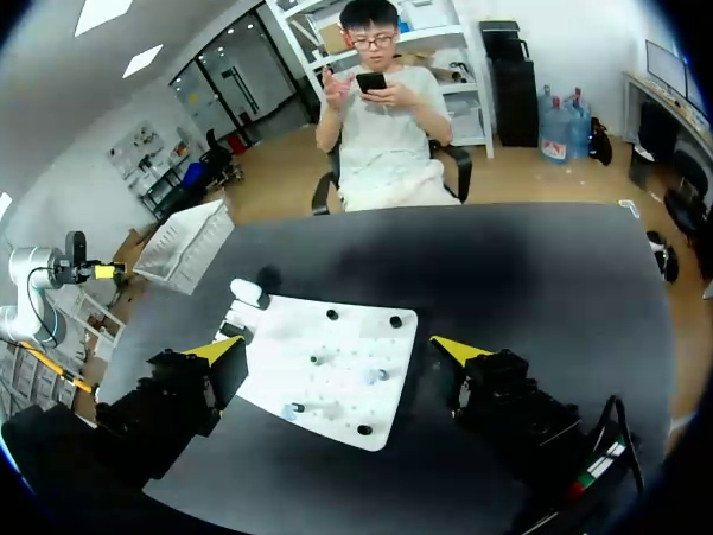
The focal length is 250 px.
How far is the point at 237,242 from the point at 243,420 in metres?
0.39

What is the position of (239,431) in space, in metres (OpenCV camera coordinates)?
(-0.147, 0.215, 0.248)

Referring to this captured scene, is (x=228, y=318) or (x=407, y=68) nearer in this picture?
(x=228, y=318)

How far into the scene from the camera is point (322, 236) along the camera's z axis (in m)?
0.43

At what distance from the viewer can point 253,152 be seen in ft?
12.38

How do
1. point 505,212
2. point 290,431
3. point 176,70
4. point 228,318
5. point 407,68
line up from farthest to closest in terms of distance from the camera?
point 176,70
point 407,68
point 228,318
point 505,212
point 290,431

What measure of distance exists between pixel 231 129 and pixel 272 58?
169.9 cm

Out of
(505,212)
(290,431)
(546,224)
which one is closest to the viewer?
(290,431)

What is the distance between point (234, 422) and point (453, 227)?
40.6 cm

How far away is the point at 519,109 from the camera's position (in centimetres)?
128.5

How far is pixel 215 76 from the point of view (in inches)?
117.11

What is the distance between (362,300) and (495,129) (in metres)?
2.17

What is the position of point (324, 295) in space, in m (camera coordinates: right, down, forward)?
(-0.044, 0.039, 0.343)

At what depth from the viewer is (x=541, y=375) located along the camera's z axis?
7.16 inches

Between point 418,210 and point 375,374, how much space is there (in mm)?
256

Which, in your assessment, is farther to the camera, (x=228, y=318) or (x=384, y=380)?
(x=228, y=318)

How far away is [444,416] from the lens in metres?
0.20

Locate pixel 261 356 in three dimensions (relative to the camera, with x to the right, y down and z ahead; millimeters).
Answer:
(-126, 121, 307)

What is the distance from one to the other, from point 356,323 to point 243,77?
466.0cm

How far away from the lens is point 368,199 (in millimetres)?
814

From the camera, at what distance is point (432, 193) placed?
770 mm

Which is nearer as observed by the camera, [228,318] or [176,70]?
[228,318]

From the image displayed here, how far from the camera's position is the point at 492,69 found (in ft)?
3.72
